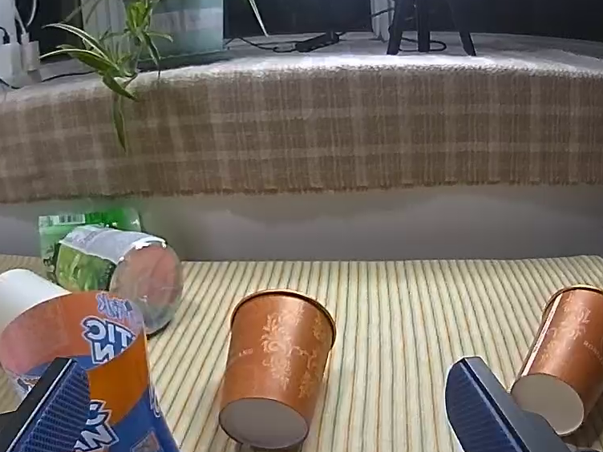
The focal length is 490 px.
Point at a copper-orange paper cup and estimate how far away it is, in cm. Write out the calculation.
Position in the image: (276, 369)
Edge pixels: (226, 362), (324, 378)
Span in the image = √((324 - 226)² + (378 - 362)²) = 99 px
Physical span ≈ 5.9 cm
Distance from the camera = focal length × physical span / span in the image = 490 × 5.9 / 99 = 29.2 cm
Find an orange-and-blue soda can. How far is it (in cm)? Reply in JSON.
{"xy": [110, 433], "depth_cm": 18.2}
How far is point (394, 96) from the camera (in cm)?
47.1
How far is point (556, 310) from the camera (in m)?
0.286
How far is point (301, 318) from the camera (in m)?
0.304
